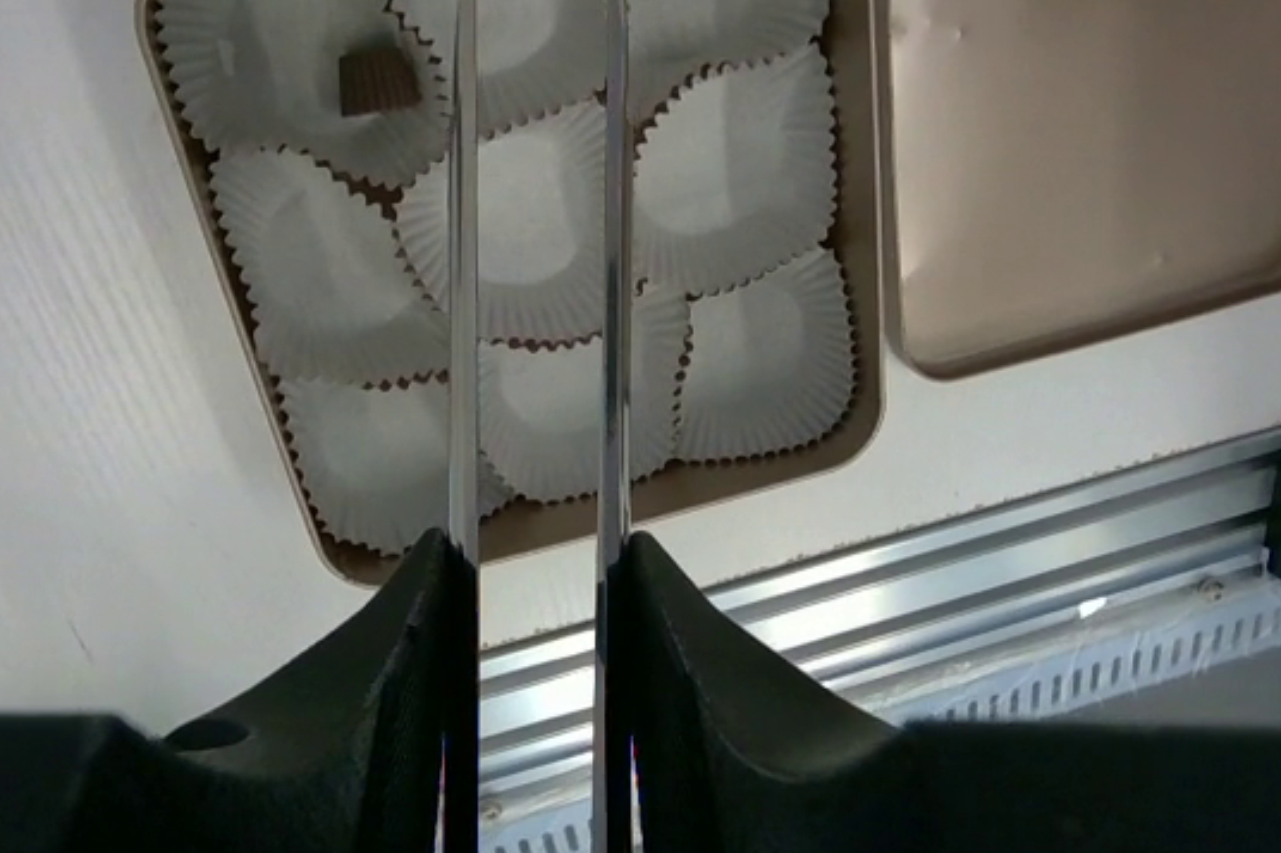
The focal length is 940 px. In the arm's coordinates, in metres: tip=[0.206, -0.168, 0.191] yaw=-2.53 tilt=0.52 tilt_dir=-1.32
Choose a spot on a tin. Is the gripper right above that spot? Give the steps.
Tin: at (338, 545)
Where the gripper would land: (444, 308)
Gap right in the image ≈ -0.038 m
Gap up in the image ≈ -0.073 m
Image right, in the arm's axes = (cos(yaw), sin(yaw)) = (cos(-2.53), sin(-2.53)) = (-0.819, -0.574)
Image up, in the arm's axes = (-sin(yaw), cos(yaw)) = (0.574, -0.819)
Move = gap right · image right + gap up · image up = -0.038 · (-0.819, -0.574) + (-0.073) · (0.574, -0.819) = (-0.011, 0.082) m
Target = tip + move = (0.206, -0.168) + (-0.011, 0.082) = (0.195, -0.086) m
Distance to move = √((-0.011)² + 0.082²) = 0.083 m
Lined up (within 0.02 m)? 0.083 ≥ 0.02, so no
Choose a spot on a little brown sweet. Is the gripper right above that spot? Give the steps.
Little brown sweet: at (366, 80)
Where the gripper would land: (444, 308)
Gap right in the image ≈ -0.018 m
Gap up in the image ≈ 0.065 m
Image right, in the arm's axes = (cos(yaw), sin(yaw)) = (cos(-2.53), sin(-2.53)) = (-0.819, -0.574)
Image up, in the arm's axes = (-sin(yaw), cos(yaw)) = (0.574, -0.819)
Move = gap right · image right + gap up · image up = -0.018 · (-0.819, -0.574) + 0.065 · (0.574, -0.819) = (0.052, -0.043) m
Target = tip + move = (0.206, -0.168) + (0.052, -0.043) = (0.258, -0.211) m
Distance to move = √(0.052² + (-0.043)²) = 0.067 m
Lined up (within 0.02 m)? 0.067 ≥ 0.02, so no
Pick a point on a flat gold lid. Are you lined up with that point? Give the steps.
Flat gold lid: at (1095, 96)
Where the gripper would land: (444, 308)
Gap right in the image ≈ 0.236 m
Gap up in the image ≈ 0.058 m
Image right, in the arm's axes = (cos(yaw), sin(yaw)) = (cos(-2.53), sin(-2.53)) = (-0.819, -0.574)
Image up, in the arm's axes = (-sin(yaw), cos(yaw)) = (0.574, -0.819)
Move = gap right · image right + gap up · image up = 0.236 · (-0.819, -0.574) + 0.058 · (0.574, -0.819) = (-0.160, -0.183) m
Target = tip + move = (0.206, -0.168) + (-0.160, -0.183) = (0.046, -0.351) m
Distance to move = √((-0.160)² + (-0.183)²) = 0.243 m
Lined up (within 0.02 m)? 0.243 ≥ 0.02, so no
